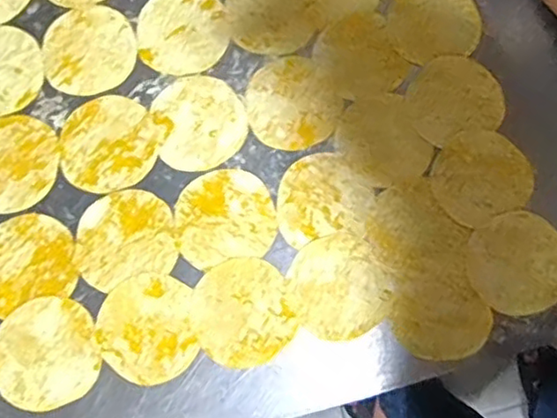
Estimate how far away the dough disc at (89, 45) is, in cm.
55.2
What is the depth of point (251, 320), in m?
0.497
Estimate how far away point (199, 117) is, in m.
0.536
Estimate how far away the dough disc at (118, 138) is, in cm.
53.2
